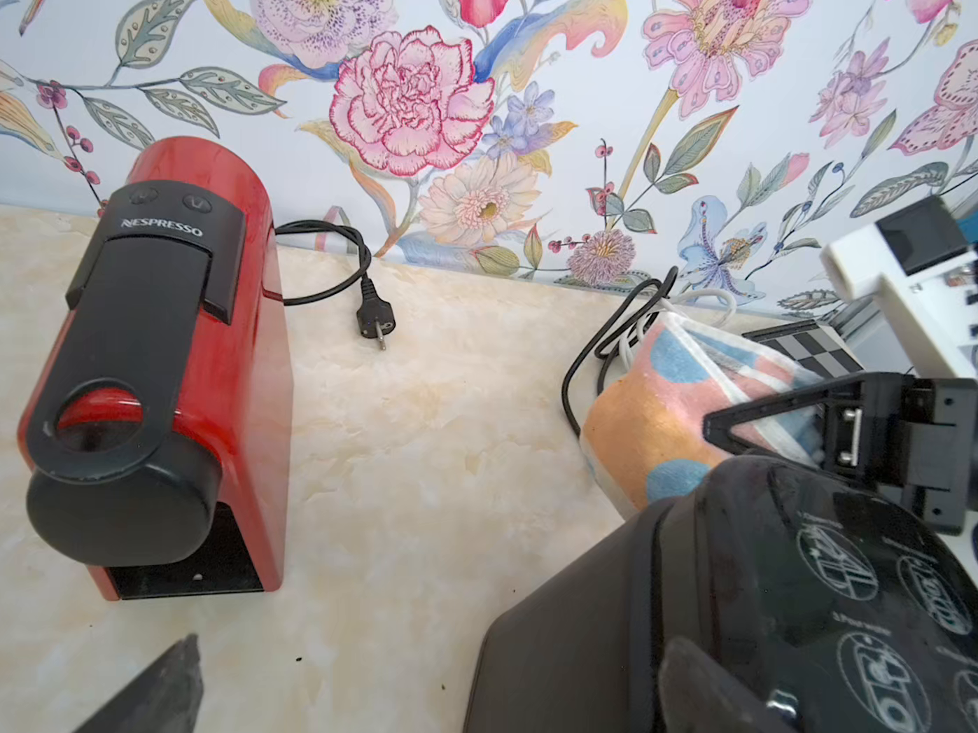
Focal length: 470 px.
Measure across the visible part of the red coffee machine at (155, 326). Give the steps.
Physical size ≈ 25.3 cm
Opposite edges: (155, 143), (155, 596)
Size in pixels = 596 - 143 = 453 px
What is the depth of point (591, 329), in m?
0.579
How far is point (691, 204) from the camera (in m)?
0.585
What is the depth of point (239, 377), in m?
0.203
